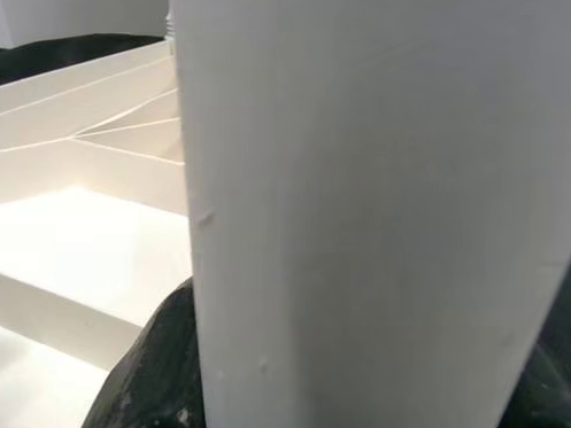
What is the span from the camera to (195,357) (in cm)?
6.1

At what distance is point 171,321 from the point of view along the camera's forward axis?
6.5 cm

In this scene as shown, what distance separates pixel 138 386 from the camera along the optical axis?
58 millimetres

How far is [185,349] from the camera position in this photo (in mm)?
62

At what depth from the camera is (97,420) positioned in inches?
2.29

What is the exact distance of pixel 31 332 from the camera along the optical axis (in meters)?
0.199

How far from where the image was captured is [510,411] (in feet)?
0.191
